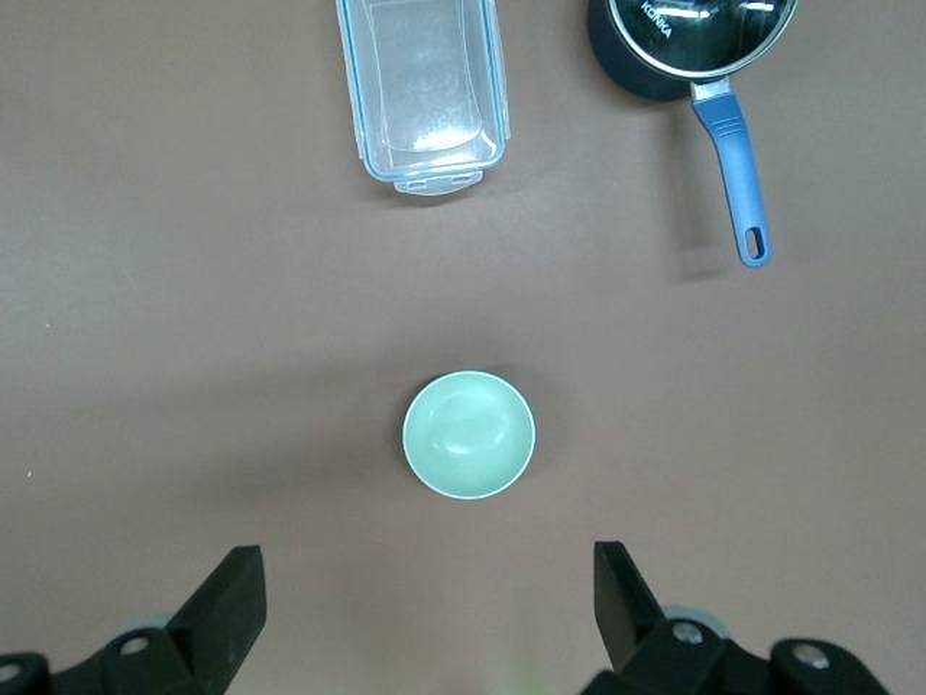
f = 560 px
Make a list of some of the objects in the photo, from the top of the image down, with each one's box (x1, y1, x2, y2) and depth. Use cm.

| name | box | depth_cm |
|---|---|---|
| clear plastic food container | [337, 0, 509, 195] | 51.9 |
| blue saucepan | [589, 0, 797, 268] | 50.3 |
| mint green bowl | [402, 371, 535, 500] | 61.2 |

